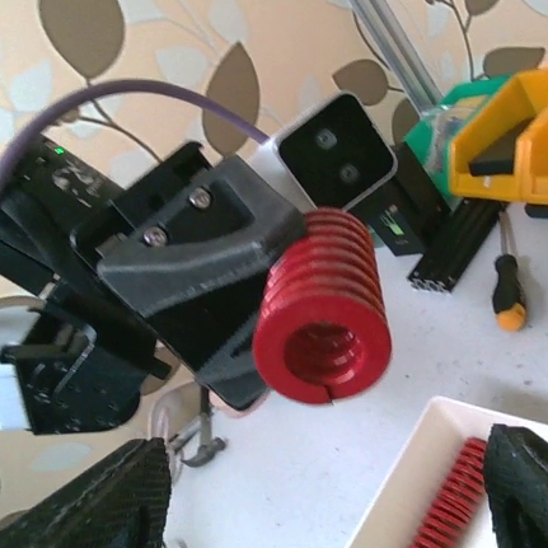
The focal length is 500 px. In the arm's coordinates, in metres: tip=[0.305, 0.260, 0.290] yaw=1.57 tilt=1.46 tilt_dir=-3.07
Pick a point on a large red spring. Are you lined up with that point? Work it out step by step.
Large red spring: pixel (321, 346)
Going straight down, the gripper lands: below the image
Error right in the image: about 0.004 m
Error up in the image: about 0.026 m
Image right, in the arm's axes = (cos(yaw), sin(yaw)) = (cos(1.57), sin(1.57)) = (0.001, 1.000)
Image up, in the arm's axes = (-sin(yaw), cos(yaw)) = (-1.000, 0.001)
Move = error right * image right + error up * image up = 0.004 * (0.001, 1.000) + 0.026 * (-1.000, 0.001) = (-0.026, 0.004) m
Target = tip + move = (0.305, 0.260) + (-0.026, 0.004) = (0.279, 0.264) m
Distance to move = sqrt((-0.026)^2 + 0.004^2) = 0.026 m
Lined up (within 0.02 m)? 0.026 >= 0.02, so no
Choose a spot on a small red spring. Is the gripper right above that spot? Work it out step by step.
Small red spring: pixel (453, 507)
Going straight down, the gripper lands: below the image
Error right in the image: about -0.069 m
Error up in the image: about 0.144 m
Image right, in the arm's axes = (cos(yaw), sin(yaw)) = (cos(1.57), sin(1.57)) = (0.001, 1.000)
Image up, in the arm's axes = (-sin(yaw), cos(yaw)) = (-1.000, 0.001)
Move = error right * image right + error up * image up = -0.069 * (0.001, 1.000) + 0.144 * (-1.000, 0.001) = (-0.144, -0.069) m
Target = tip + move = (0.305, 0.260) + (-0.144, -0.069) = (0.161, 0.191) m
Distance to move = sqrt((-0.144)^2 + (-0.069)^2) = 0.160 m
Lined up (within 0.02 m)? 0.160 >= 0.02, so no
